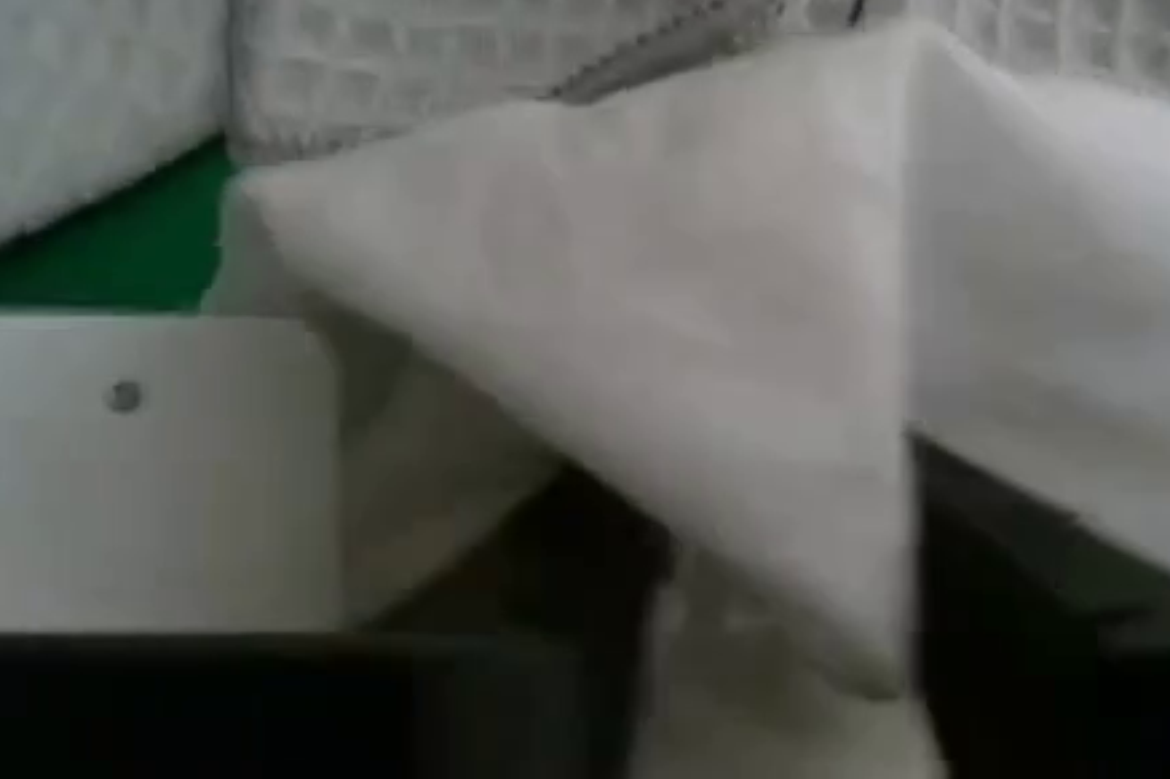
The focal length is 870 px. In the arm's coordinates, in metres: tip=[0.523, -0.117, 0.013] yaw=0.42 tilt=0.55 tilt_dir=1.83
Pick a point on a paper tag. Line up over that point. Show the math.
Paper tag: pixel (116, 461)
Where the gripper would land: (763, 452)
Offset right in the picture: about -0.065 m
Offset up in the picture: about -0.002 m
Picture right, in the arm's axes = (cos(yaw), sin(yaw)) = (cos(0.42), sin(0.42)) = (0.913, 0.408)
Picture up, in the arm's axes = (-sin(yaw), cos(yaw)) = (-0.408, 0.913)
Move = offset right * picture right + offset up * picture up = -0.065 * (0.913, 0.408) + (-0.002) * (-0.408, 0.913) = (-0.059, -0.028) m
New position = tip + move = (0.523, -0.117) + (-0.059, -0.028) = (0.464, -0.145) m
Length of the move = sqrt((-0.059)^2 + (-0.028)^2) = 0.065 m
Lined up already (within 0.02 m)? 0.065 >= 0.02, so no
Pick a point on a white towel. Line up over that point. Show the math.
White towel: pixel (791, 397)
Where the gripper would land: (763, 452)
Offset right in the picture: about -0.003 m
Offset up in the picture: about 0.005 m
Picture right, in the arm's axes = (cos(yaw), sin(yaw)) = (cos(0.42), sin(0.42)) = (0.913, 0.408)
Picture up, in the arm's axes = (-sin(yaw), cos(yaw)) = (-0.408, 0.913)
Move = offset right * picture right + offset up * picture up = -0.003 * (0.913, 0.408) + 0.005 * (-0.408, 0.913) = (-0.005, 0.003) m
New position = tip + move = (0.523, -0.117) + (-0.005, 0.003) = (0.518, -0.114) m
Length of the move = sqrt((-0.005)^2 + 0.003^2) = 0.006 m
Lined up already (within 0.02 m)? 0.006 < 0.02, so yes
